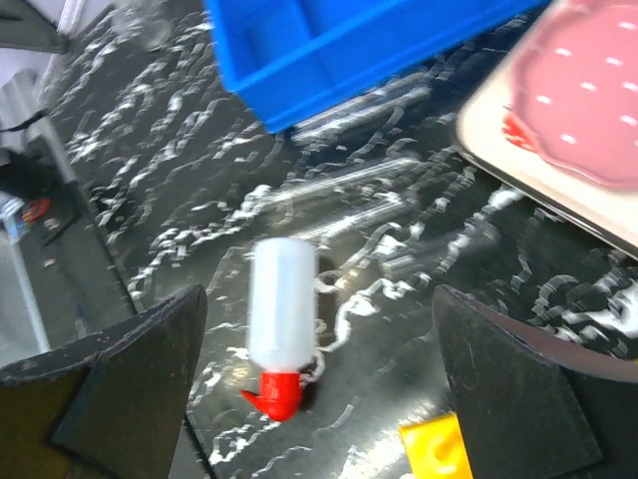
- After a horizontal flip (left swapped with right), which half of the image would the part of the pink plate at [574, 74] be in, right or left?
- Left.
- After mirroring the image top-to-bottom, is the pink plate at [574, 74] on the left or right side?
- Right.
